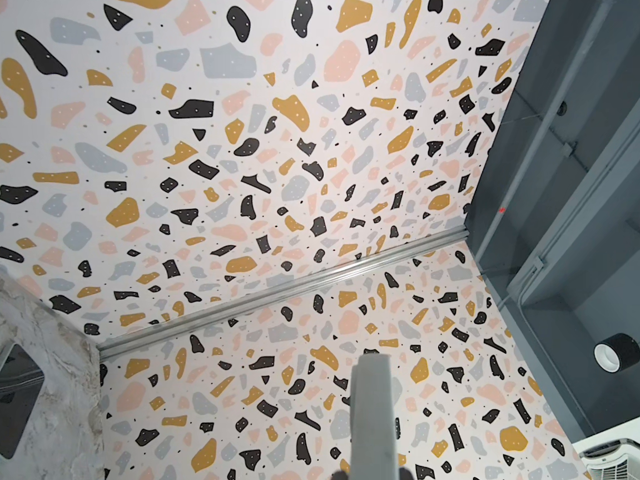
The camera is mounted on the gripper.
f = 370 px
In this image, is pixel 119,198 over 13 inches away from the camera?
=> Yep.
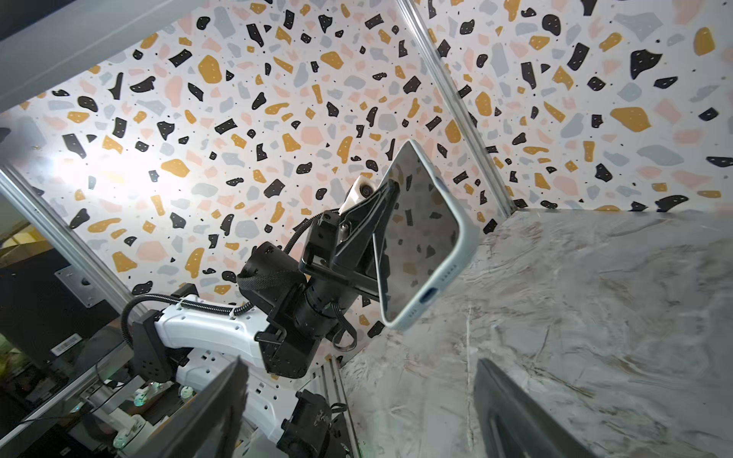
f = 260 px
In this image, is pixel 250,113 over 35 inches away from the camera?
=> Nope.
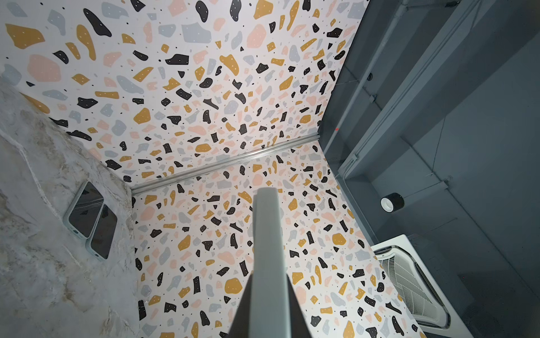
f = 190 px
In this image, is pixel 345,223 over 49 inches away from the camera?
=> Nope.
